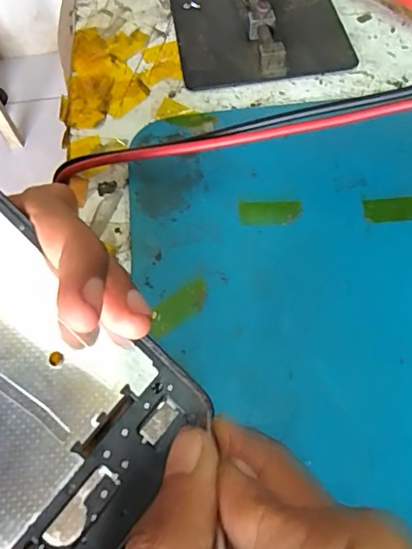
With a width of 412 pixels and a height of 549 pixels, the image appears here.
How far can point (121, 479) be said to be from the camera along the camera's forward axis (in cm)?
14.6

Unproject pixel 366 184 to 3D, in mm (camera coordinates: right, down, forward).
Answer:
(61, -35, 189)

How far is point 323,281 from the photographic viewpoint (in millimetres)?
175

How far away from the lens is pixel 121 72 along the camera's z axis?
219 mm

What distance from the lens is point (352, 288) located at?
6.89 inches

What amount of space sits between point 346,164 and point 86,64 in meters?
0.13

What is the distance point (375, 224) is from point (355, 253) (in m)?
0.01

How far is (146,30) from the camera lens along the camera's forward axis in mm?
232

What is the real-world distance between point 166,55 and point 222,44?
0.089ft

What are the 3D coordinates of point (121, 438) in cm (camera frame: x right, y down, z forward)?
(-2.3, 4.4, 14.8)

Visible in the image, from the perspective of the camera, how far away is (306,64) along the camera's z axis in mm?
213

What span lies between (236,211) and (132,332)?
65mm

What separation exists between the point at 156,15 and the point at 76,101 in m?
0.07

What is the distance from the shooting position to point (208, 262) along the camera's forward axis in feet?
0.58

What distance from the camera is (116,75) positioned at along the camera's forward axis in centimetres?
21.9

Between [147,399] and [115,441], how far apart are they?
14 mm

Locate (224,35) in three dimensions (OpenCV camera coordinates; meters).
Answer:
(0.009, -0.115, 0.224)

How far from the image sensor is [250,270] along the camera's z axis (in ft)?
0.58
